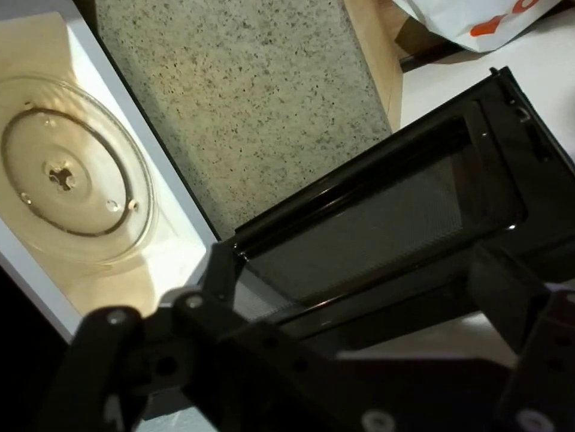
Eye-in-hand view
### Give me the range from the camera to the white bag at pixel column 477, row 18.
Estimated at 36.5 in.

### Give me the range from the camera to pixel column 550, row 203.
Estimated at 9.3 in.

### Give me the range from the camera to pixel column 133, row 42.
Estimated at 20.1 in.

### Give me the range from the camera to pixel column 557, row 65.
Estimated at 31.6 in.

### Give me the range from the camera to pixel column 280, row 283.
Estimated at 17.4 in.

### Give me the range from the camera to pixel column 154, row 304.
Estimated at 24.6 in.

